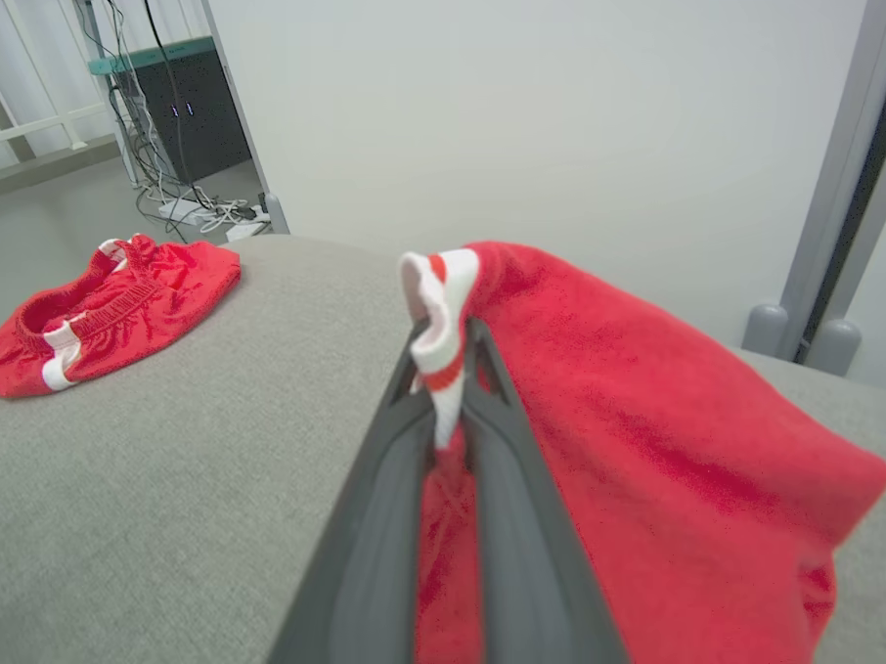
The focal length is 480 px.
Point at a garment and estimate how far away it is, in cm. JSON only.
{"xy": [91, 325], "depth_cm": 37.7}
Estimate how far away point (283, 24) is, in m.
0.795
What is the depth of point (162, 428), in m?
0.311
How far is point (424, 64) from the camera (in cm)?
67.0
